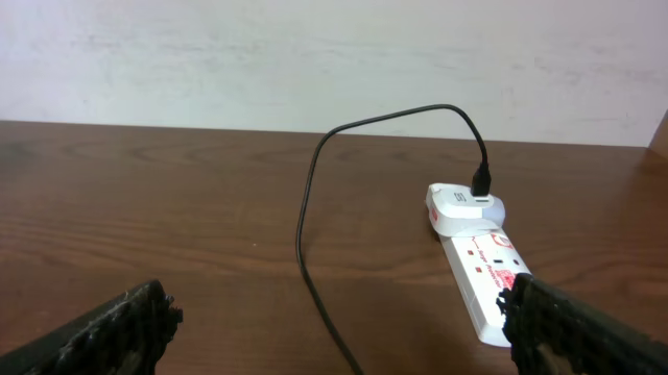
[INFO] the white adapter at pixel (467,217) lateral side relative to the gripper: right
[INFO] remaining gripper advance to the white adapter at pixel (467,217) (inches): 8.4
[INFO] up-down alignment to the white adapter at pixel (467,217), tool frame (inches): 3.6 down
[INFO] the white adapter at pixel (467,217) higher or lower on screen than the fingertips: higher
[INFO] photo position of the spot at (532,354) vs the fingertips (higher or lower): lower
